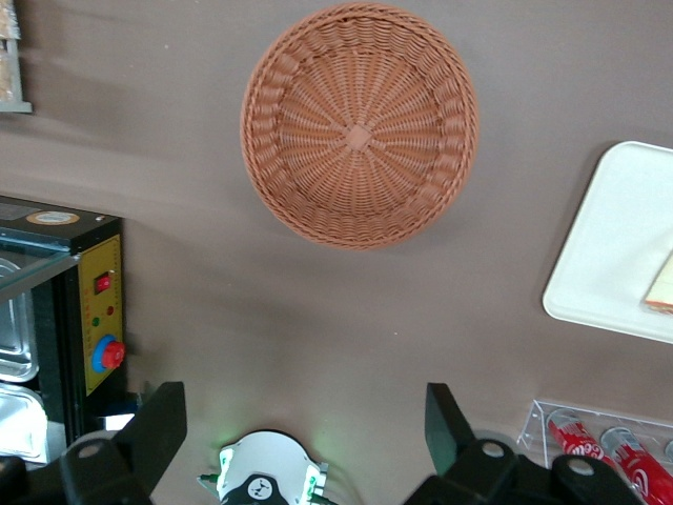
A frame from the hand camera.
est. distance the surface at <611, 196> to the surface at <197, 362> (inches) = 26.9
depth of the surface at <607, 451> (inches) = 25.7
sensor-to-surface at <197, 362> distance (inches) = 27.4
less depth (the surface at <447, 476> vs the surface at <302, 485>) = surface at <447, 476>
